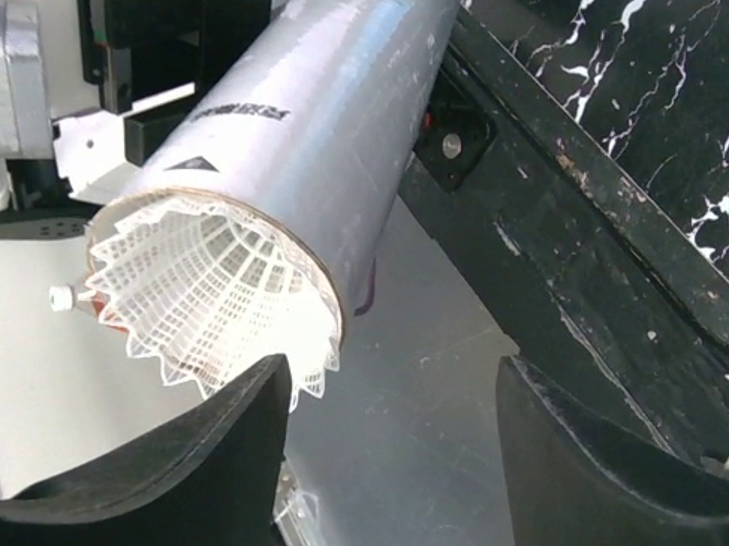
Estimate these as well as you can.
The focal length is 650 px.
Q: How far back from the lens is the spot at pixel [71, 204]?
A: 541 millimeters
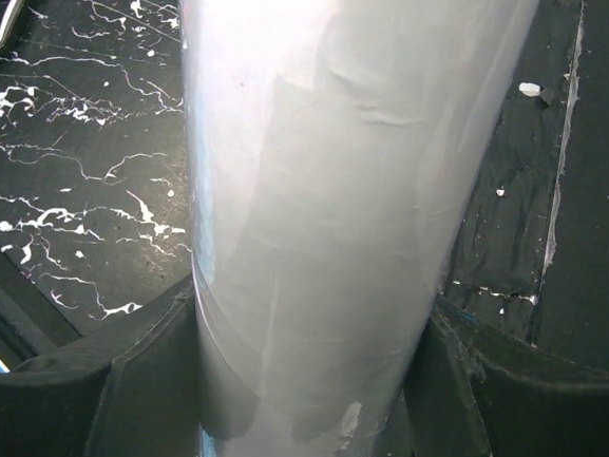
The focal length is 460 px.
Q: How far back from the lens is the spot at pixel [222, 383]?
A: 102 millimeters
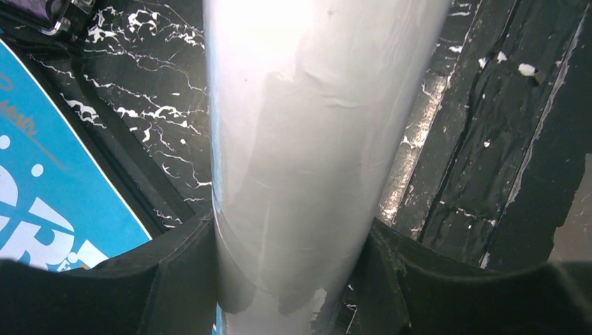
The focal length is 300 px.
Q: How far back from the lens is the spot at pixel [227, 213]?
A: 90 millimeters
